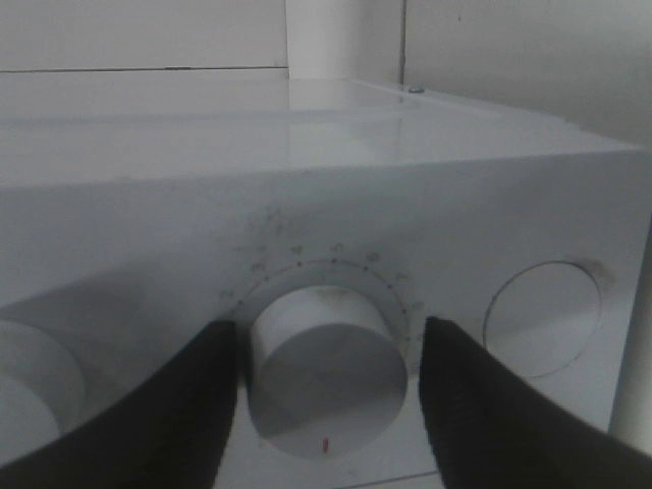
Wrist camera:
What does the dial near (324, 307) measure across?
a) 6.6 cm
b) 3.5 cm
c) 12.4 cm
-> b)
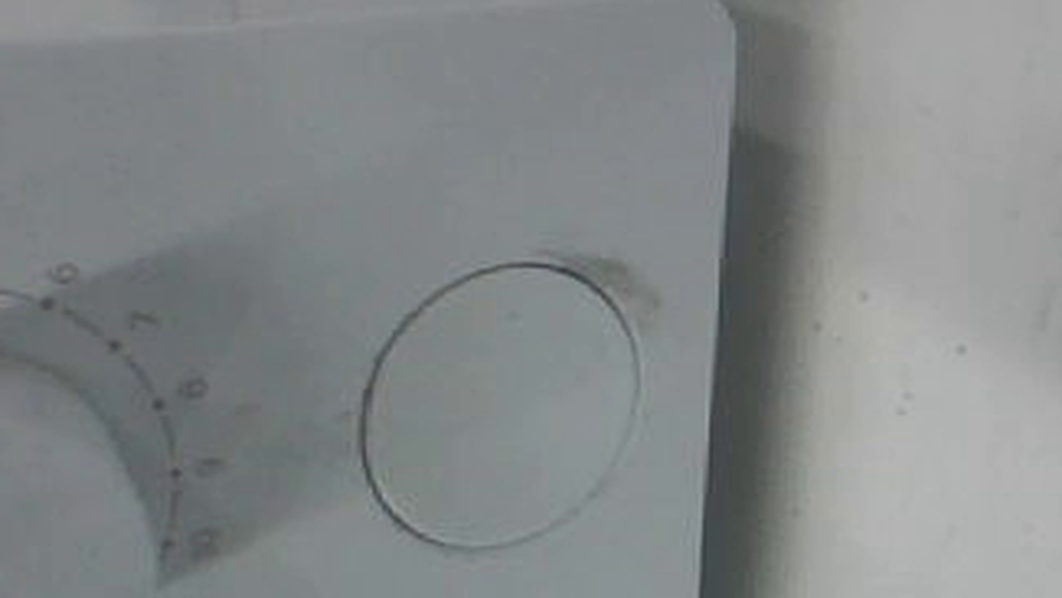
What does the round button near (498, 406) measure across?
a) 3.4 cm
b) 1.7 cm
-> a)
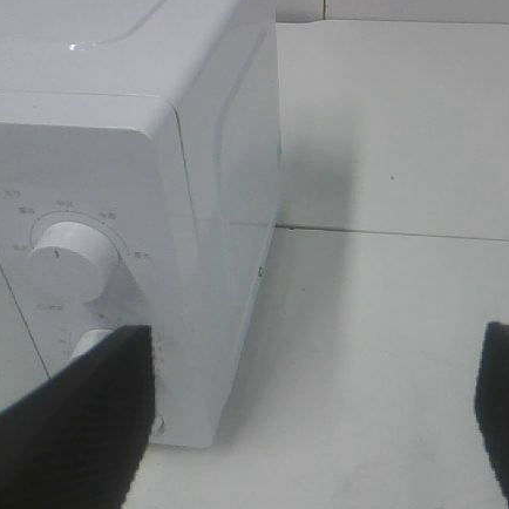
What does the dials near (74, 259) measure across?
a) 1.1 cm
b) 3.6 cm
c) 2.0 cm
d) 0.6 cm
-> b)
